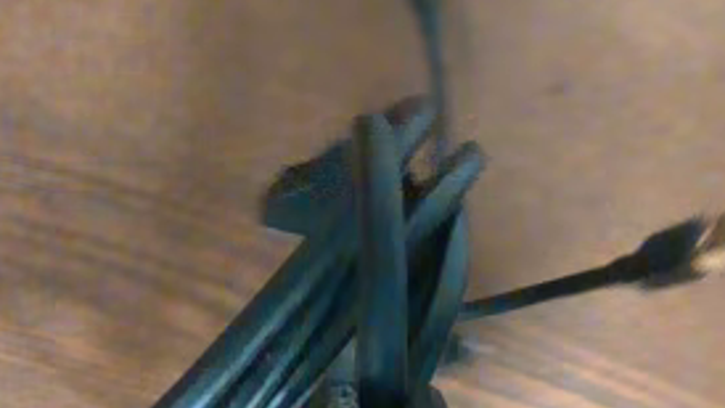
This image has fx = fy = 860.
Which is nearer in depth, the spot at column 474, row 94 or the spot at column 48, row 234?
the spot at column 48, row 234
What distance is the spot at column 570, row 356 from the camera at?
0.344 m
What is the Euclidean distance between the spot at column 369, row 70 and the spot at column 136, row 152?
0.086 m
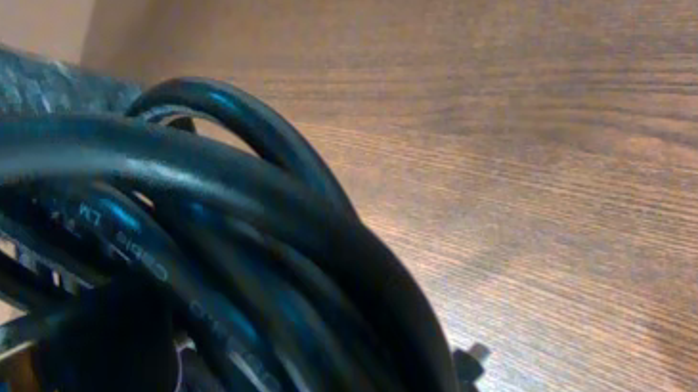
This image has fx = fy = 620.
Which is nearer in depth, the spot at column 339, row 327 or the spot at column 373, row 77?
the spot at column 339, row 327
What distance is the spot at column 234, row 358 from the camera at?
0.080 m
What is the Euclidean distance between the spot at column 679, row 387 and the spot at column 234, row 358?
0.202 m
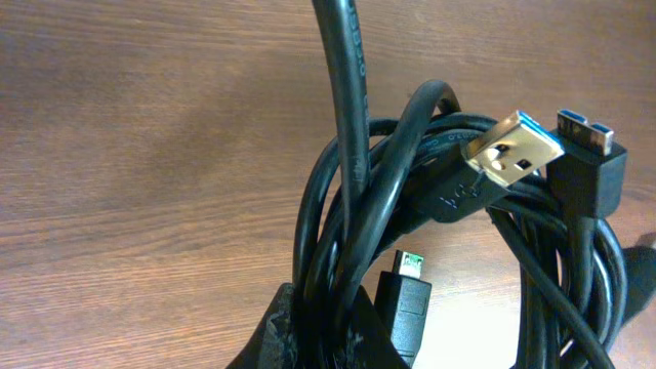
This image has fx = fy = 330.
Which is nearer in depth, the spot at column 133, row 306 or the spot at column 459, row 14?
the spot at column 133, row 306
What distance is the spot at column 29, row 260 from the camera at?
0.224 m
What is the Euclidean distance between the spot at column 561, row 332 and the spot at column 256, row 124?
0.248 m
